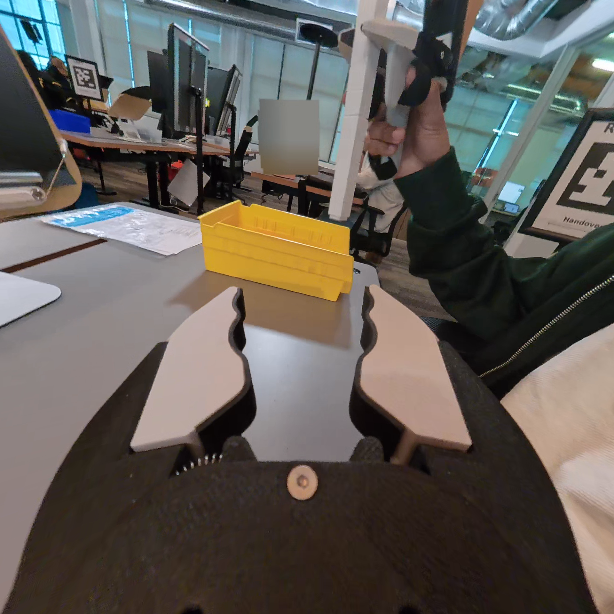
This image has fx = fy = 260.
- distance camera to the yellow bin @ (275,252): 460mm.
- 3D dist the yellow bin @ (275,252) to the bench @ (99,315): 270mm.
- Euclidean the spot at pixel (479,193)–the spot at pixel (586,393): 5126mm.
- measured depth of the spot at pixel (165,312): 371mm.
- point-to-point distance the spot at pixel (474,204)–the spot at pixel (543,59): 4569mm.
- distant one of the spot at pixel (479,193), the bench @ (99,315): The spot at pixel (479,193).
